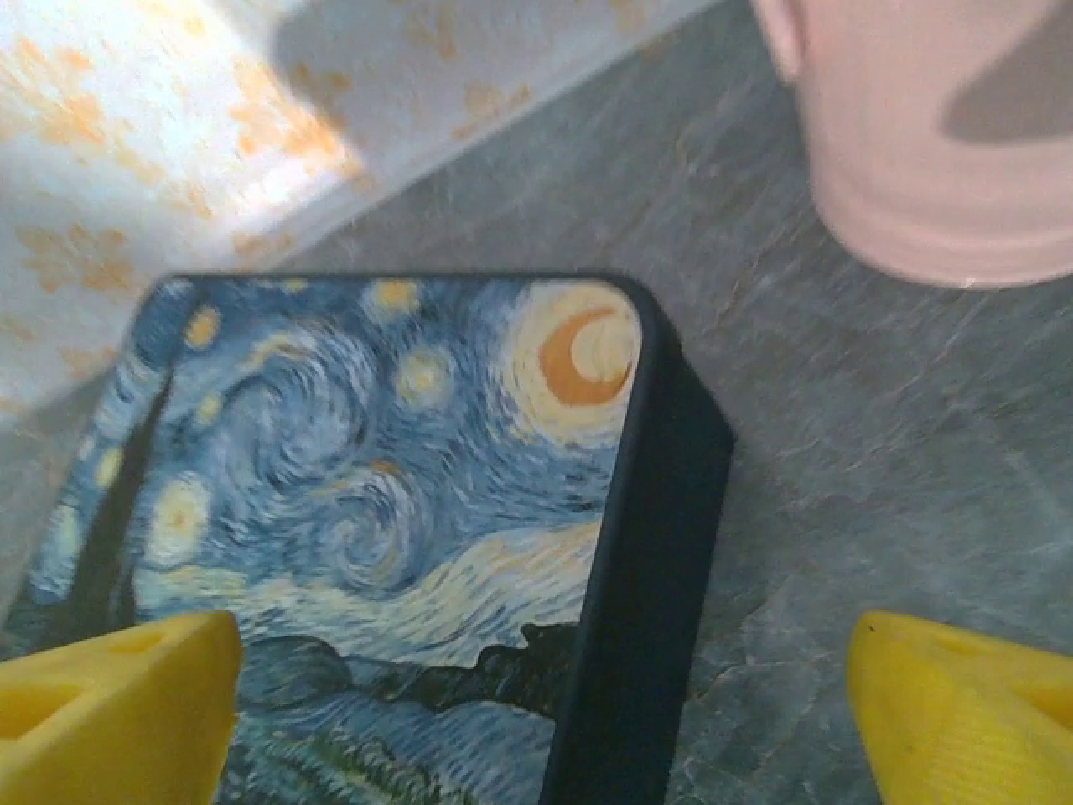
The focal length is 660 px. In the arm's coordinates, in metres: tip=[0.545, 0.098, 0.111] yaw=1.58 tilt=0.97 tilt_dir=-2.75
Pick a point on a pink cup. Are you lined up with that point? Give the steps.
Pink cup: pixel (939, 136)
Where the gripper would land if lowered vertically: (598, 649)
Gap right in the image ≈ 0.070 m
Gap up in the image ≈ 0.092 m
Image right, in the arm's axes = (cos(yaw), sin(yaw)) = (cos(1.58), sin(1.58)) = (-0.009, 1.000)
Image up, in the arm's axes = (-sin(yaw), cos(yaw)) = (-1.000, -0.009)
Move = gap right * image right + gap up * image up = 0.070 * (-0.009, 1.000) + 0.092 * (-1.000, -0.009) = (-0.093, 0.069) m
Target = tip + move = (0.545, 0.098) + (-0.093, 0.069) = (0.452, 0.167) m
Distance to move = sqrt((-0.093)^2 + 0.069^2) = 0.116 m
Lined up (within 0.02 m)? 0.116 >= 0.02, so no
